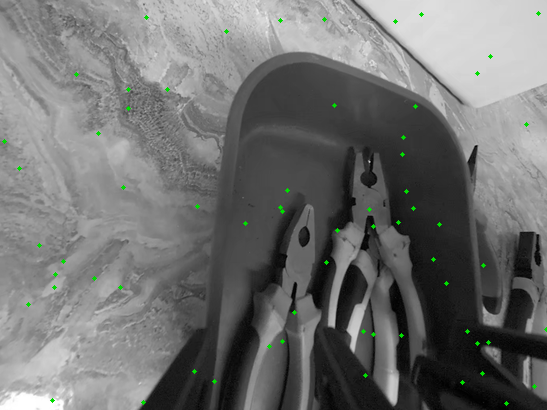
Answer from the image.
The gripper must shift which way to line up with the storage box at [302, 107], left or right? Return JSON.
{"answer": "right"}
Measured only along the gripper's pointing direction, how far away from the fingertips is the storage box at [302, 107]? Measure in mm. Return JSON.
{"answer_mm": 129}
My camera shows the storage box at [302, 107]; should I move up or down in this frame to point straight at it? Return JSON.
{"answer": "up"}
